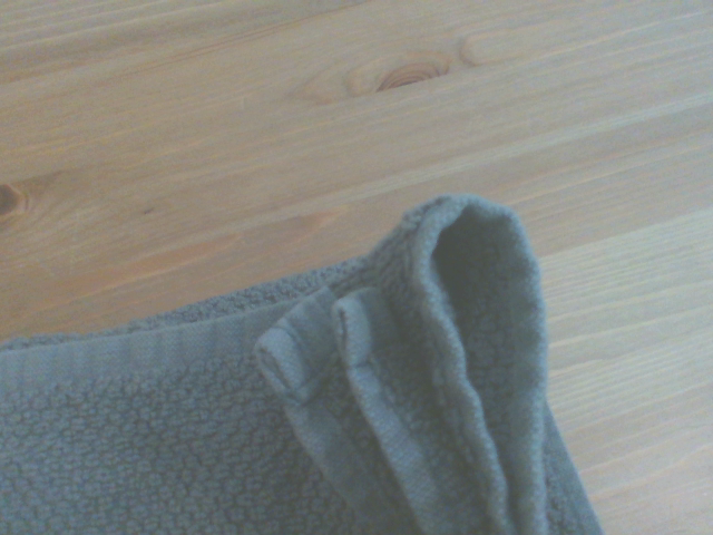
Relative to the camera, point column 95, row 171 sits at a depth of 10.9 in.
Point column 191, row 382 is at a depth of 9.4 in.
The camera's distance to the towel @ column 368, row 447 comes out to 8.7 in.
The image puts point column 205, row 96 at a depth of 11.5 in.
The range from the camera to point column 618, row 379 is 10.4 in.
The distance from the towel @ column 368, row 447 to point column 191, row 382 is 2.7 in.
